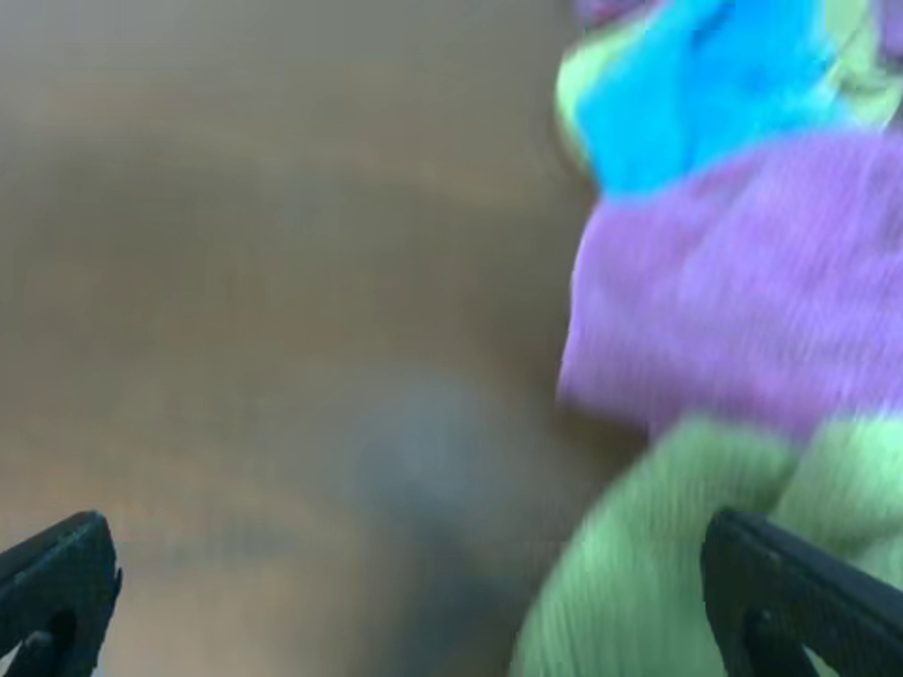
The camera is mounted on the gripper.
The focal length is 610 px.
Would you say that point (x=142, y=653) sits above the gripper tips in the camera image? no
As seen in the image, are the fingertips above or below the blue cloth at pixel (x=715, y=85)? below
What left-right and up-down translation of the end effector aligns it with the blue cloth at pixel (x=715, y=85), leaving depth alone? right 5.8 in and up 2.4 in
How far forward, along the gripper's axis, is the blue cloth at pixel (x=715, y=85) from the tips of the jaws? 9.4 in
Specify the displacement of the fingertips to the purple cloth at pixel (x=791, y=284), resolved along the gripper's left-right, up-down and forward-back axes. right 5.3 in, up 0.0 in and forward 4.9 in
